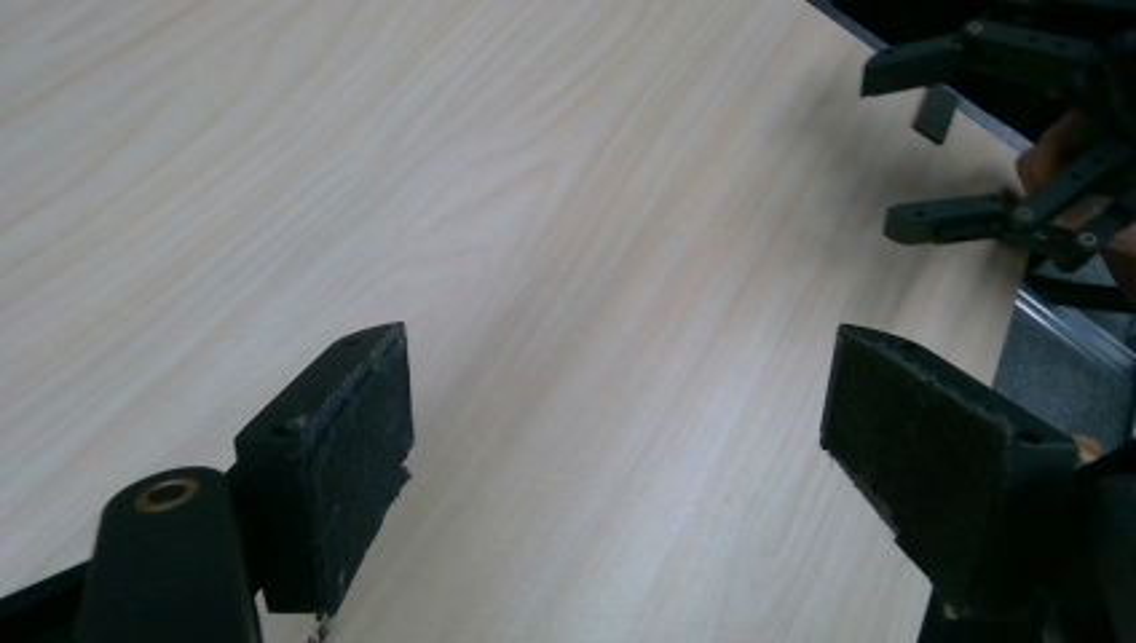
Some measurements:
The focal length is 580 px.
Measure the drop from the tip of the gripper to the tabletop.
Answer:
11.8 centimetres
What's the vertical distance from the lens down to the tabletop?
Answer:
22.0 centimetres
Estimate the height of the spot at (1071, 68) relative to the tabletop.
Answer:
9.0 centimetres
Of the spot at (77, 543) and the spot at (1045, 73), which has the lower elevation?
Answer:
the spot at (77, 543)
